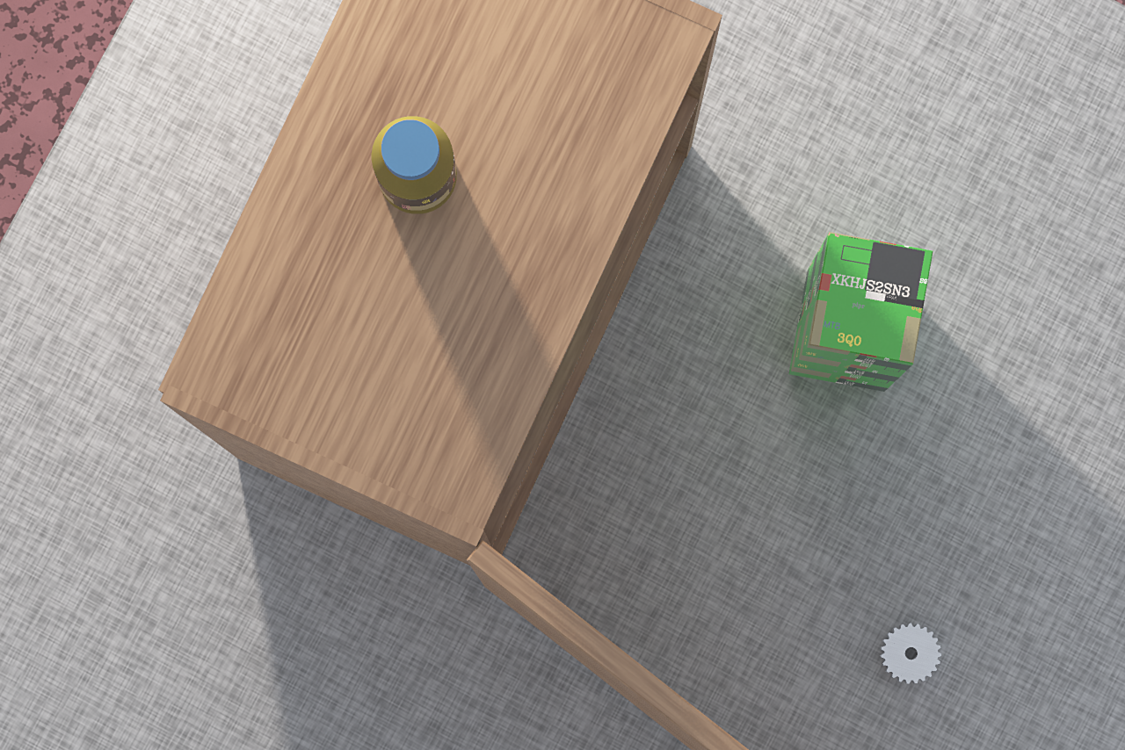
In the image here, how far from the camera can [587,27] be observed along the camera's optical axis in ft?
6.471

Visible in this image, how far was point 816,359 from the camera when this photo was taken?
2.300m

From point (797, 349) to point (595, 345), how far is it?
144 millimetres

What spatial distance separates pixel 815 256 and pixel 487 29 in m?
0.448

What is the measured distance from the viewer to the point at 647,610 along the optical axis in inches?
94.86

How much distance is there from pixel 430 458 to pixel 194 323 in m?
0.149

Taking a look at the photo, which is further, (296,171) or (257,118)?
(257,118)

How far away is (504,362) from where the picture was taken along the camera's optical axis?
1.955 m

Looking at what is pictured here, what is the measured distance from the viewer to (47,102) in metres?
3.177

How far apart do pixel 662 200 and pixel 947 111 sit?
0.205m

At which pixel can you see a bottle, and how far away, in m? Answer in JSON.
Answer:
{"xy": [414, 164], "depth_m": 1.868}

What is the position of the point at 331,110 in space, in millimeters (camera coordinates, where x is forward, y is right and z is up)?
(1968, -127, 146)

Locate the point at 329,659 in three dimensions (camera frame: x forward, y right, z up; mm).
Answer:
(2406, -157, -191)

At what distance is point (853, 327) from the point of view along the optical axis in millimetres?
2225

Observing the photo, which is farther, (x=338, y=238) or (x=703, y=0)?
(x=703, y=0)

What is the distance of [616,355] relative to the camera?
2425 mm

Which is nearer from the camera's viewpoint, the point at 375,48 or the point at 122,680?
the point at 375,48

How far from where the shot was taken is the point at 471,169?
1.965 m
